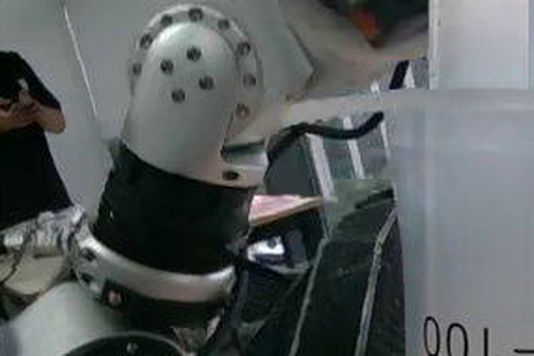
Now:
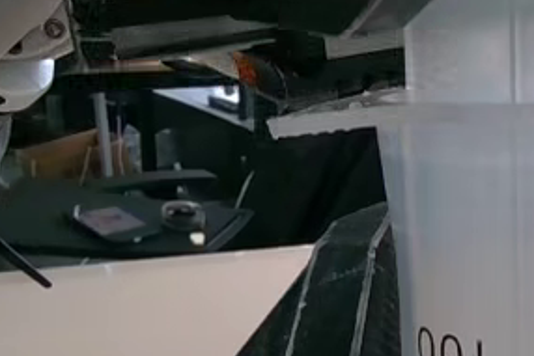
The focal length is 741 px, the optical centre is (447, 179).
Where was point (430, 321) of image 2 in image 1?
moved
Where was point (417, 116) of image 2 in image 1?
moved
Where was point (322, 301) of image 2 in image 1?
on the gripper
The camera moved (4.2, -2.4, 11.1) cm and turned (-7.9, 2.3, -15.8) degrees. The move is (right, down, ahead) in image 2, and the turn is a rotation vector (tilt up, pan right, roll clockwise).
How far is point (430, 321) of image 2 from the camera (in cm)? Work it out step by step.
Same point in image 1: it moved, so can't triangulate
Depth by eye ≈ 8.5 cm
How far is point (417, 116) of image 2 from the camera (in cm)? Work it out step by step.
Same point in image 1: it moved, so can't triangulate
Depth by eye ≈ 8.0 cm
